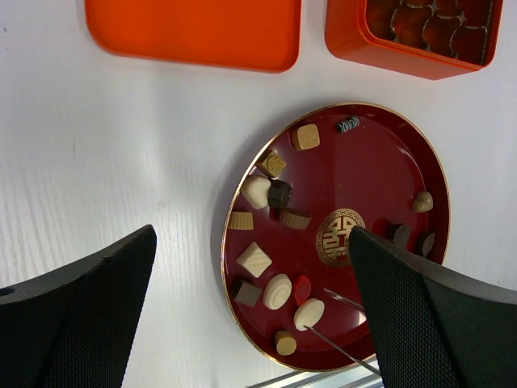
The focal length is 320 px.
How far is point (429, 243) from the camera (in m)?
0.409
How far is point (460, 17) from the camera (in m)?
0.339
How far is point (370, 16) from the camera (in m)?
0.312
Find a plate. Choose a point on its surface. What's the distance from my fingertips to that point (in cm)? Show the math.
Where the fingertips would meet: at (252, 234), depth ≈ 14.9 cm
Plate: at (380, 179), depth ≈ 37.8 cm
Forward = object depth − fingertip depth = 37.8 − 14.9 = 22.9 cm
Right of the fingertips ≈ 14.8 cm
Down from the fingertips ≈ -3.8 cm
Total distance = √(forward² + right² + down²) = √(22.9² + 14.8² + (-3.8)²) = 27.5 cm
